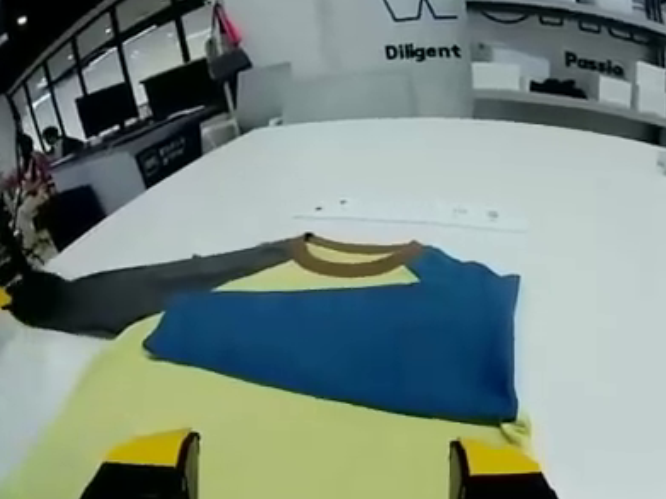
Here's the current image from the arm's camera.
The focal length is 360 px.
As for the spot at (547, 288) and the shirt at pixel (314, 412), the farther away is the spot at (547, 288).
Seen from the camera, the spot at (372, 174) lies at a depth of 57.9 centimeters.
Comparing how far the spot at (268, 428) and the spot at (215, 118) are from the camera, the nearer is the spot at (268, 428).
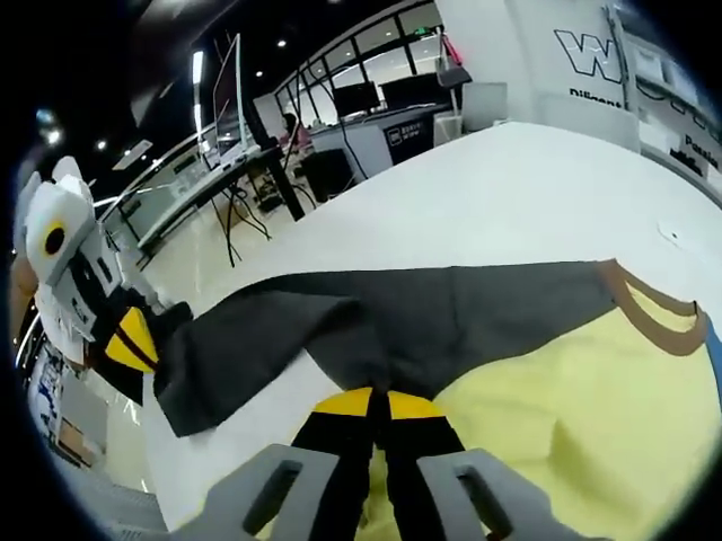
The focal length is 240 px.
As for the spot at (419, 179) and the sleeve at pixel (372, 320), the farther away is the spot at (419, 179).
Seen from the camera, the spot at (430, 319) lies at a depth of 14.8 centimeters.
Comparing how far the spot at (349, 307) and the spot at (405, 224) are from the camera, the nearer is the spot at (349, 307).
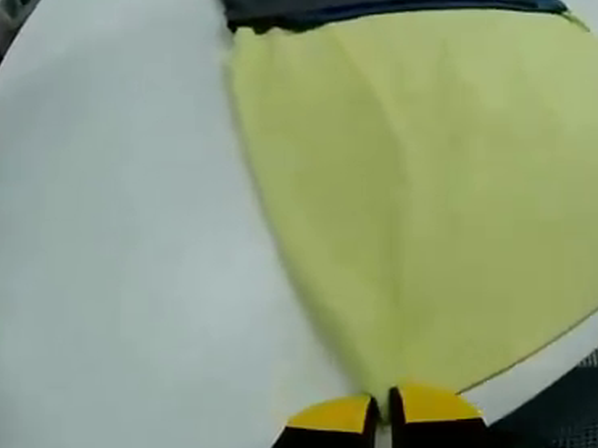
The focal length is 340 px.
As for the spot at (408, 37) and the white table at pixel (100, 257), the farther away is the spot at (408, 37).
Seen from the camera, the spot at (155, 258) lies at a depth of 15.5 centimeters.
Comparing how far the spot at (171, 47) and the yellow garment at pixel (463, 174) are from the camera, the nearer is the yellow garment at pixel (463, 174).
